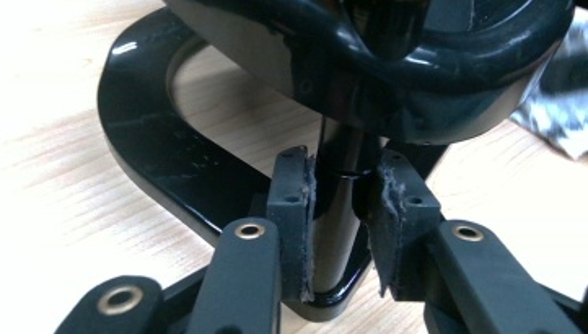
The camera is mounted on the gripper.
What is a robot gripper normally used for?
It is used for grasping and holding objects so they can be moved.
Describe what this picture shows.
A dark robot gripper has its jaws around the upright part of a glossy black object with a rounded, looped base, standing on a light wood-grain surface.
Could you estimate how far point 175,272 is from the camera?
about 14.5 cm
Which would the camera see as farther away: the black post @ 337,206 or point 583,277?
point 583,277
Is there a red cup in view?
No, there isn't one.
